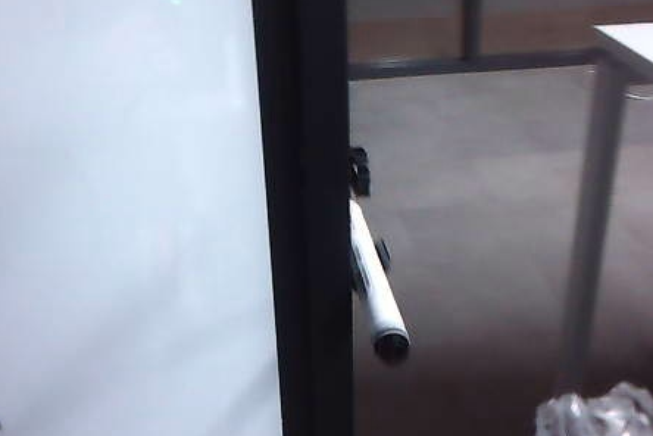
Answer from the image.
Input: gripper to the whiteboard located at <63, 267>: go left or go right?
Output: Left.
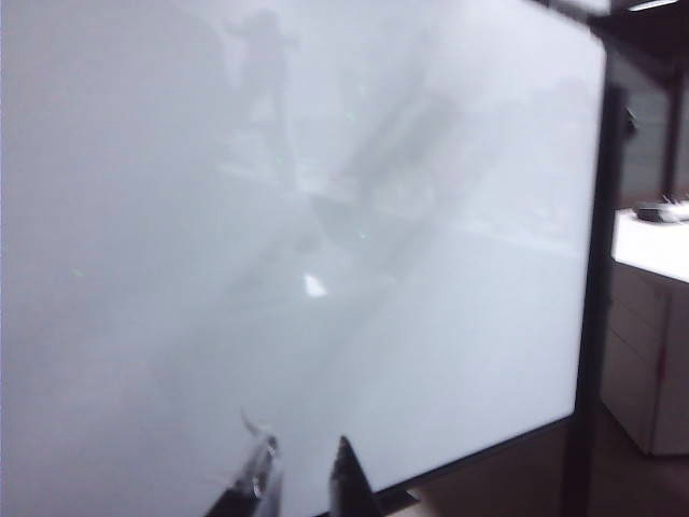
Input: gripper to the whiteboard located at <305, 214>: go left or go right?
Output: Left.
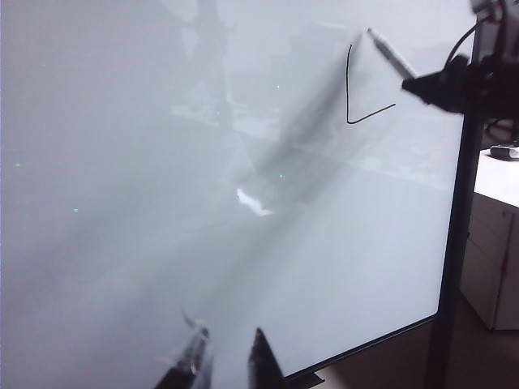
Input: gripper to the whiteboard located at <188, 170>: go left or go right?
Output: Left.
